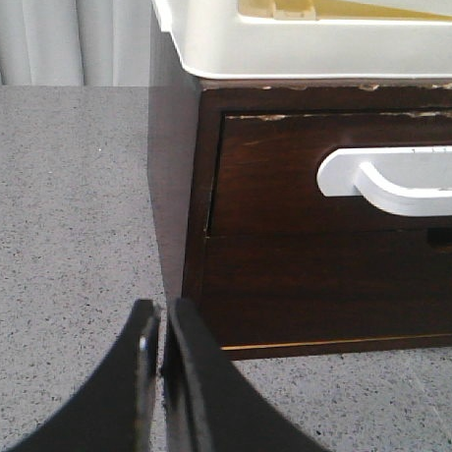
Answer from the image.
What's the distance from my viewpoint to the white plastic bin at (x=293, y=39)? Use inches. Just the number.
9.1
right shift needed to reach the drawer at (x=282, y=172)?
Yes.
